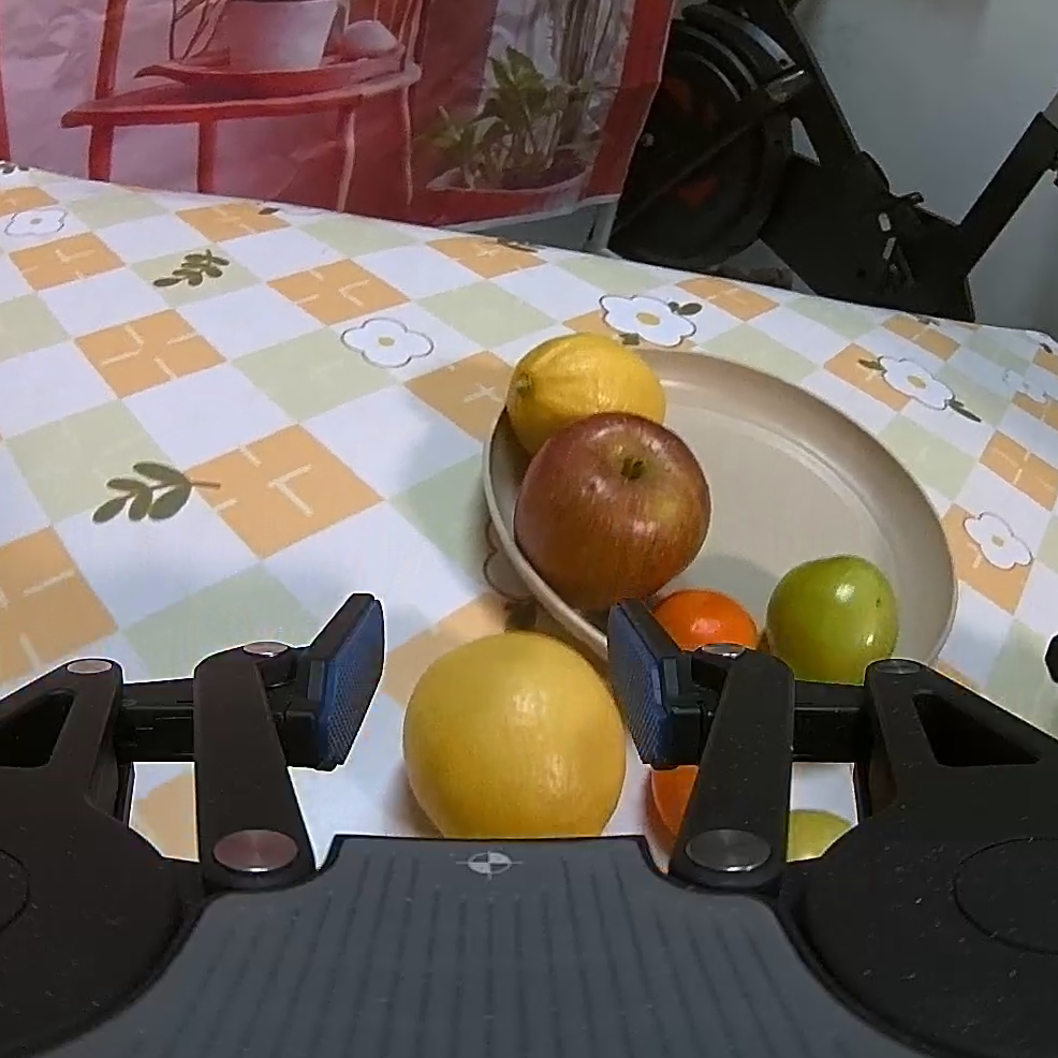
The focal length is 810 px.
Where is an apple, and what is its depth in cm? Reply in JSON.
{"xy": [612, 509], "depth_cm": 23.5}
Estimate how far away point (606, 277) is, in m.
0.49
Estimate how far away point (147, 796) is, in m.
0.19
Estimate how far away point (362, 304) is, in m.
0.41
